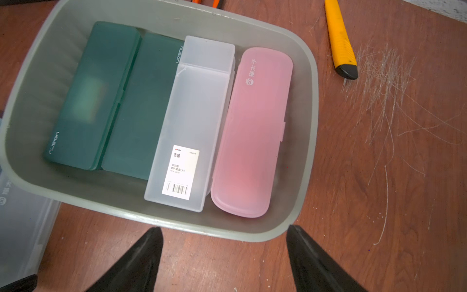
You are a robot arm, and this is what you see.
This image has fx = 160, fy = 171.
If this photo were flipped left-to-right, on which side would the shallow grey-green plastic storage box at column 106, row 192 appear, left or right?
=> Right
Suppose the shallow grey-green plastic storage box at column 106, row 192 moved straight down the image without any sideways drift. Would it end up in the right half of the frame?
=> No
